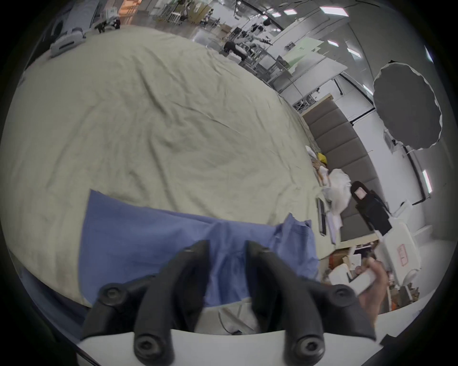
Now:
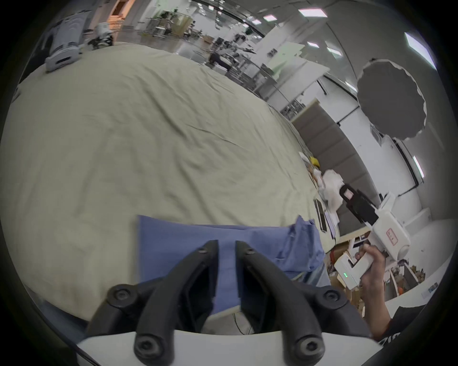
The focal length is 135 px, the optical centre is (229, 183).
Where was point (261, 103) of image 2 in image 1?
[270, 91]
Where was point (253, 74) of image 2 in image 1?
[268, 65]
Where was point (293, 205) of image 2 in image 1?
[288, 201]
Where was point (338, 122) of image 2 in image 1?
[352, 121]
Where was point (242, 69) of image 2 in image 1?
[258, 59]
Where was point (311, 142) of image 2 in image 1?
[320, 138]
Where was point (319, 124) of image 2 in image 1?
[331, 120]
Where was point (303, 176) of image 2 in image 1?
[307, 171]
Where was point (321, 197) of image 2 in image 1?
[325, 197]
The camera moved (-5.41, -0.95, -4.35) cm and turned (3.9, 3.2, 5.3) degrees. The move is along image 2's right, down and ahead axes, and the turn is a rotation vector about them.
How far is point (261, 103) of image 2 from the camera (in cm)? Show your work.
Match in image 1: (270, 91)
Lens distortion: too large to triangulate
Depth by eye ≈ 87.9 cm
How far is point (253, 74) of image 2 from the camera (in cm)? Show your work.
Match in image 1: (268, 65)
Lens distortion: too large to triangulate
Depth by eye ≈ 364.4 cm
